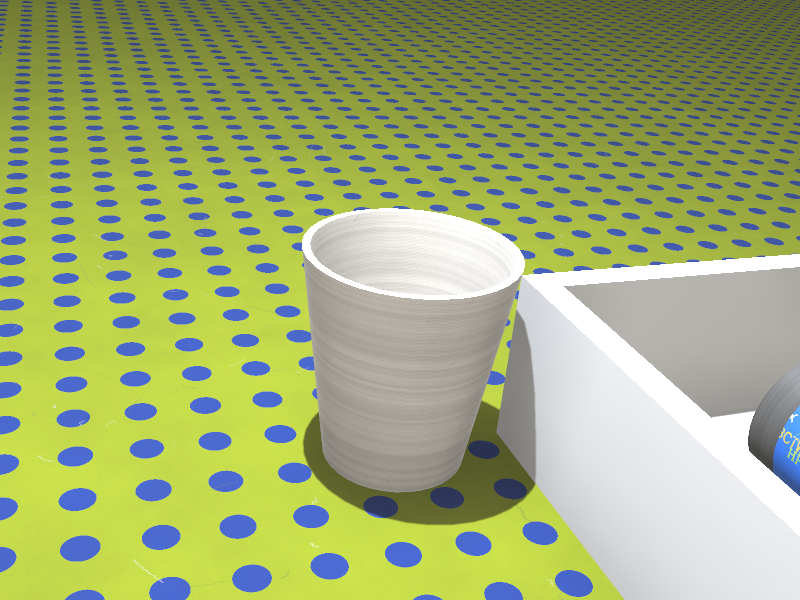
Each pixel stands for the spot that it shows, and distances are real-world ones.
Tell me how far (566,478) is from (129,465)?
16.7cm

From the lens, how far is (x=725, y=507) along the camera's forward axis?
0.903ft

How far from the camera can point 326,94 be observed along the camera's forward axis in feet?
2.934

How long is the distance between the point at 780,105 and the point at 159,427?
0.851 m

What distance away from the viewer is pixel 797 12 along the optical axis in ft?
5.557

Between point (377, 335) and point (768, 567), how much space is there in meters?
0.142

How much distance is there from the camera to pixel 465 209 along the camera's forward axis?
655mm

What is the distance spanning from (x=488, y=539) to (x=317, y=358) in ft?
0.301

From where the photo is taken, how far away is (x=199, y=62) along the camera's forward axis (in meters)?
0.961

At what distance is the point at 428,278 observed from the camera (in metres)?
0.398

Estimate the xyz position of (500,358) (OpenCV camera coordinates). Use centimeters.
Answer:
(5.0, 2.9, 47.3)

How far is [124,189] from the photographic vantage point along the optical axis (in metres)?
0.630

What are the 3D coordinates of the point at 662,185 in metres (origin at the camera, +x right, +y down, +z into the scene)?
(0.203, -0.089, 0.742)

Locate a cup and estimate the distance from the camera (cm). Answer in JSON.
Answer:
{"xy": [404, 345], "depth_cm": 33.0}

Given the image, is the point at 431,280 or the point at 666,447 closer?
the point at 666,447

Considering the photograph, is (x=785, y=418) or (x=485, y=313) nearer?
(x=485, y=313)

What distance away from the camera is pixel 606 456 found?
332mm
